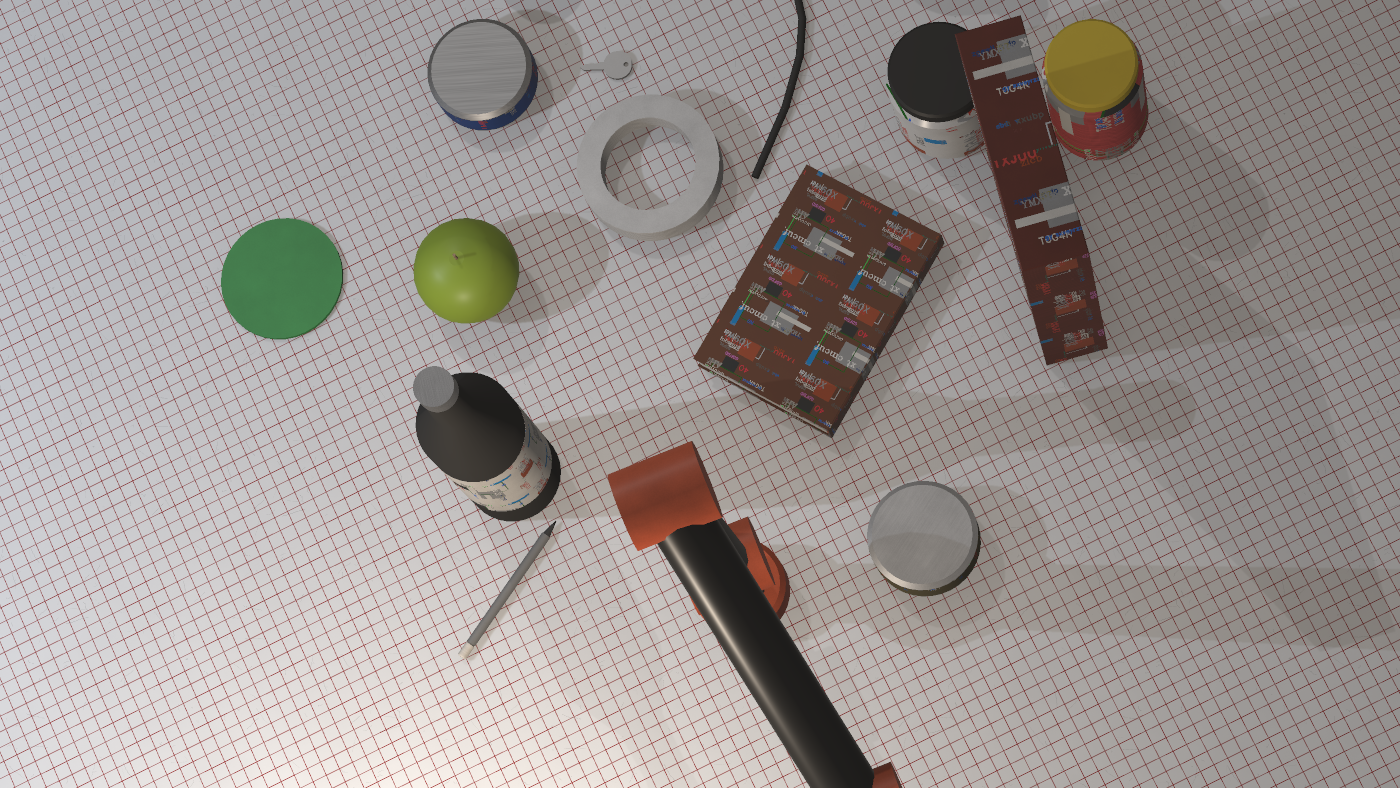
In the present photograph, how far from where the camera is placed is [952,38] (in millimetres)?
3080

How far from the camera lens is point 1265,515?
120.82 inches

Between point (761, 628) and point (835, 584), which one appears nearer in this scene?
point (761, 628)

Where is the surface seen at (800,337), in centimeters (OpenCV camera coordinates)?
(7.8, -4.4, 312.8)

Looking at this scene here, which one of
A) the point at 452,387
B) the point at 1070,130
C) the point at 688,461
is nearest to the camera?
the point at 688,461

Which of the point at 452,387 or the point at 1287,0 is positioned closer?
the point at 452,387

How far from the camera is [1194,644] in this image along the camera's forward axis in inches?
120.25

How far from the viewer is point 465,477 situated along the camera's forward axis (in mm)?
2994

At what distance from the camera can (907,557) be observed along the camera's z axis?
10.059ft

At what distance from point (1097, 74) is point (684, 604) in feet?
1.697

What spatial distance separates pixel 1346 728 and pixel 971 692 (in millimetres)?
283

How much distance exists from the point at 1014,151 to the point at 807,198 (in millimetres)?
319

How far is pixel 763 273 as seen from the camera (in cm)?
314.4

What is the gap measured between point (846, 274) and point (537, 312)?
0.251 metres

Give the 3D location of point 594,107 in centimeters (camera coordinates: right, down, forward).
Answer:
(-8.4, -22.9, 322.2)

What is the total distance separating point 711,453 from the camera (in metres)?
3.143

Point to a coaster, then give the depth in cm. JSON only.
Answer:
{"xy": [282, 278], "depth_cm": 322.3}

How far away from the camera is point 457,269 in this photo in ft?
10.260
